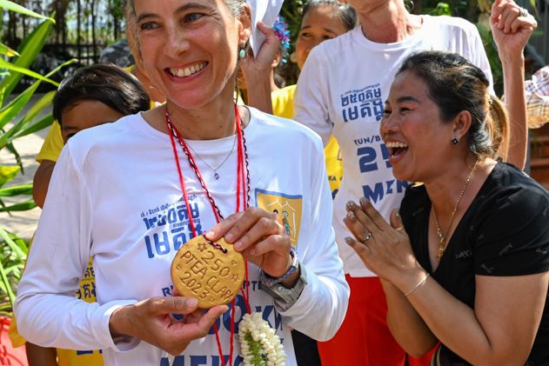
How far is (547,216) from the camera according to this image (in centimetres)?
214

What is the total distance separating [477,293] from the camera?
2143mm

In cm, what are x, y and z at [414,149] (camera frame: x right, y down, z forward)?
(37, -9, 232)

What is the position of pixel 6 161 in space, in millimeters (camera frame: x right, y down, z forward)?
(-3111, -254, 10328)

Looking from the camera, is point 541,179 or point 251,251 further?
point 541,179

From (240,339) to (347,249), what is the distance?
1344 millimetres

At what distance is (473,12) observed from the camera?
10584mm

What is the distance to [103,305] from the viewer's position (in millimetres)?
1525

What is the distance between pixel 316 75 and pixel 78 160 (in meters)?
1.46

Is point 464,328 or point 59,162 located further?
point 464,328

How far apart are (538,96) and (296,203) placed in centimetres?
187

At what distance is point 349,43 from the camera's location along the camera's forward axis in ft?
9.66

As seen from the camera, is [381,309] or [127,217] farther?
[381,309]

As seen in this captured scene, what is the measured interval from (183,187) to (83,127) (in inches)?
41.3

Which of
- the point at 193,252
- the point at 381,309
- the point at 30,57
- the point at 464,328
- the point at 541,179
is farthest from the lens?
the point at 541,179

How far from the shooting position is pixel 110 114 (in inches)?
101

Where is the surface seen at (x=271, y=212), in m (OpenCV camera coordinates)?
(0.00, 0.05, 1.55)

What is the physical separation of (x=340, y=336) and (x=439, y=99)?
3.13 feet

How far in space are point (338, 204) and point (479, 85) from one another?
742mm

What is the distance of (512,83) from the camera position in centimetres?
289

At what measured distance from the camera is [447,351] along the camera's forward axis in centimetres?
226

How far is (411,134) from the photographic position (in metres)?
2.33

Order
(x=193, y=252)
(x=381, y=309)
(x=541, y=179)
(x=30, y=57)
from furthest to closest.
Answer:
1. (x=541, y=179)
2. (x=30, y=57)
3. (x=381, y=309)
4. (x=193, y=252)
